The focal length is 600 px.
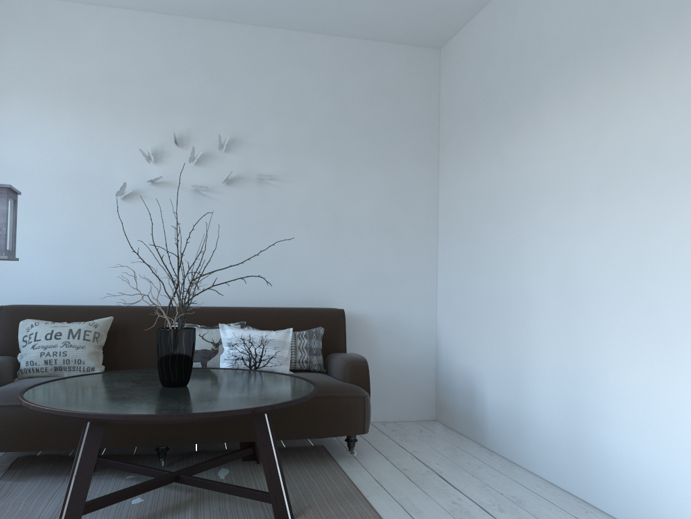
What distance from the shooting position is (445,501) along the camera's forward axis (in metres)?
2.76

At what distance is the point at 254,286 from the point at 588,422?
7.62 ft

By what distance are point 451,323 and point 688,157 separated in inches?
87.8

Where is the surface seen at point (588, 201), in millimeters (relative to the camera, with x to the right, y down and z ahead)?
(1144, -327, 2820)

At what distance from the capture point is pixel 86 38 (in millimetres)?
3935

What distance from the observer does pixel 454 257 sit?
4234 millimetres

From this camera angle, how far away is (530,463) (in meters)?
3.24

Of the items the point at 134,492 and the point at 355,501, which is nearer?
the point at 134,492

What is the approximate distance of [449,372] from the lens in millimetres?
4263

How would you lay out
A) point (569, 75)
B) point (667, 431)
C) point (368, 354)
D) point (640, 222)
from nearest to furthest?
1. point (667, 431)
2. point (640, 222)
3. point (569, 75)
4. point (368, 354)

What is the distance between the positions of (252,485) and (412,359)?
1.85 m

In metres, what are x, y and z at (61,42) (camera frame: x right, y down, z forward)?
(-1.85, -1.48, 3.89)

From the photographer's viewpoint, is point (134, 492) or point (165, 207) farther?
point (165, 207)

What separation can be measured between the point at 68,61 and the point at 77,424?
93.6 inches

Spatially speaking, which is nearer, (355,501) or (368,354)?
(355,501)

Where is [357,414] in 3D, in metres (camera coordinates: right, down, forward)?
(0.07, 0.81, 3.35)

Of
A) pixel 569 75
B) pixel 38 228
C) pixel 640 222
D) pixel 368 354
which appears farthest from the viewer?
pixel 368 354

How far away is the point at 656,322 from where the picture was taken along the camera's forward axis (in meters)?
2.39

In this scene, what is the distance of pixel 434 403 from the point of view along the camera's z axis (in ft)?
14.7

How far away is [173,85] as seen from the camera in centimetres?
407

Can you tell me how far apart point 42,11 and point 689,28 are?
3.72m

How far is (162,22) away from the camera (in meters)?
4.06

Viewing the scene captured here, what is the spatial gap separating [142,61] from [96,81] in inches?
12.8
